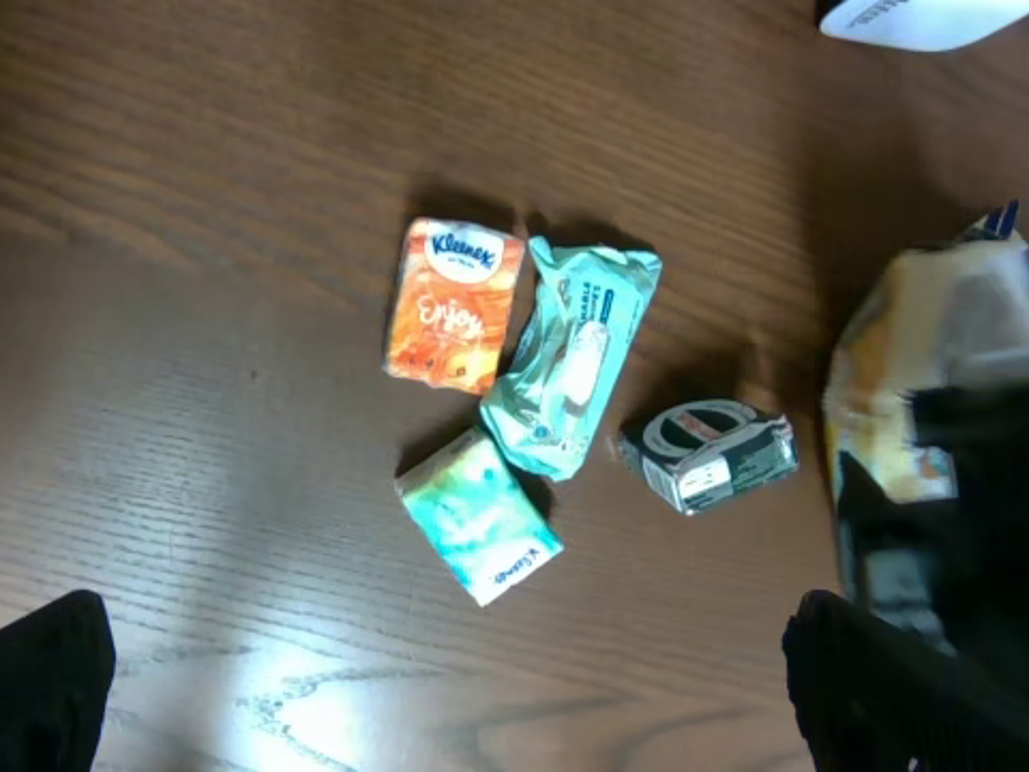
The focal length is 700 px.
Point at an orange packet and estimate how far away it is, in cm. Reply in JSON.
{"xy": [464, 258], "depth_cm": 31.3}
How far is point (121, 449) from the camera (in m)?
0.329
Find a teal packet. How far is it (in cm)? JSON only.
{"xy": [545, 404], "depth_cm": 32.8}
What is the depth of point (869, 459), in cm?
33.6
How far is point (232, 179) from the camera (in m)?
0.317
